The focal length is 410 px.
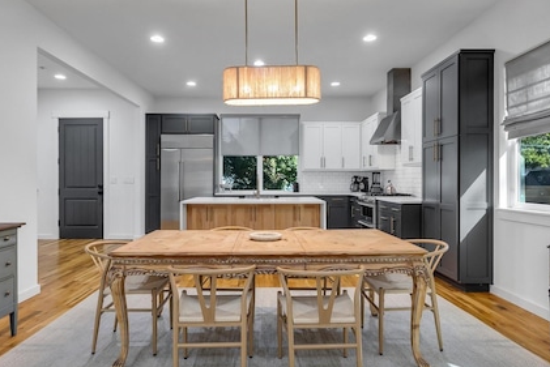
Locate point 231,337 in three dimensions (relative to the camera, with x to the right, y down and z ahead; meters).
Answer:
(-0.33, 1.17, 3.02)

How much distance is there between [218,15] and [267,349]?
134 inches

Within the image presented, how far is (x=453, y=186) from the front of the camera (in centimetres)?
427

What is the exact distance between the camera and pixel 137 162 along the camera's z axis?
778 cm

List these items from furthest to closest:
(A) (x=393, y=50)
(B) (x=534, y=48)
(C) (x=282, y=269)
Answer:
(A) (x=393, y=50) > (B) (x=534, y=48) > (C) (x=282, y=269)

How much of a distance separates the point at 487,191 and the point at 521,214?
0.54 metres

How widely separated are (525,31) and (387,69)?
9.56 ft

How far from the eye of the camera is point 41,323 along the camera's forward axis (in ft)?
10.9

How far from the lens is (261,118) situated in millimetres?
8267

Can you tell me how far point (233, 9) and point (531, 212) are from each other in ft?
11.3

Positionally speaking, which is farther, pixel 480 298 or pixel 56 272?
pixel 56 272

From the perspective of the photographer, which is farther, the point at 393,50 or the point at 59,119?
the point at 59,119

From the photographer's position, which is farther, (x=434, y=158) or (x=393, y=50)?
(x=393, y=50)

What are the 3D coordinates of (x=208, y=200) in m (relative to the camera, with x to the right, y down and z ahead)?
(-0.88, 0.23, 5.39)

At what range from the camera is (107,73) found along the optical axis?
615cm

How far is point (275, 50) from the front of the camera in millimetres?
5642

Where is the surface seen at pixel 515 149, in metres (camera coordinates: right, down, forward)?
(2.37, -0.33, 4.01)

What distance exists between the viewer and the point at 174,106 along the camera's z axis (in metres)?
8.45

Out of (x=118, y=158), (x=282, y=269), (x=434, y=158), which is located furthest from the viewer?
(x=118, y=158)

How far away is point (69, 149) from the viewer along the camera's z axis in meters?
7.99

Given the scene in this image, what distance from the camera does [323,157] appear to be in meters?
8.11

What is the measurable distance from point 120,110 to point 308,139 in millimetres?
3712

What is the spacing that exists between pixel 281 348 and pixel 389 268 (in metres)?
0.91
